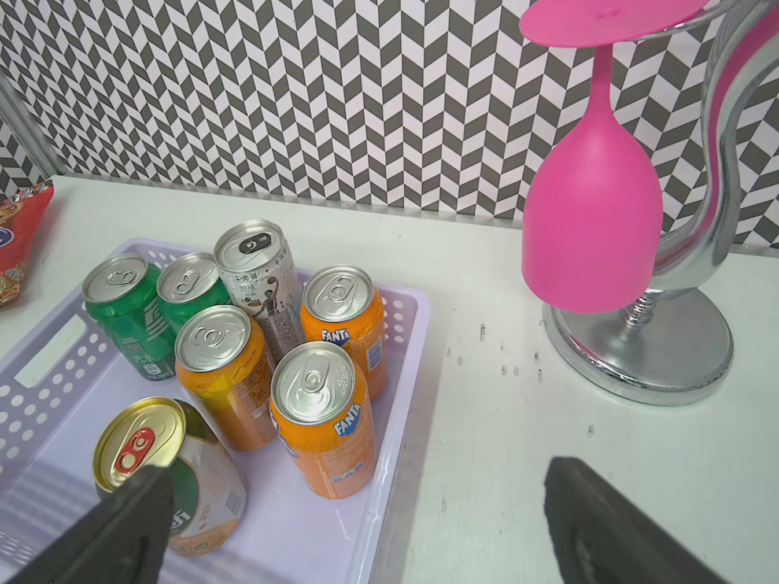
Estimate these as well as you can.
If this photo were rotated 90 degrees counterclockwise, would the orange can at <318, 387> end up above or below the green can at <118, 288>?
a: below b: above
b
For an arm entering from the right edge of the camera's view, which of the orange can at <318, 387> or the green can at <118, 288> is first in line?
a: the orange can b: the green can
a
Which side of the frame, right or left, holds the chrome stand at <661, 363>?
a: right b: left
a
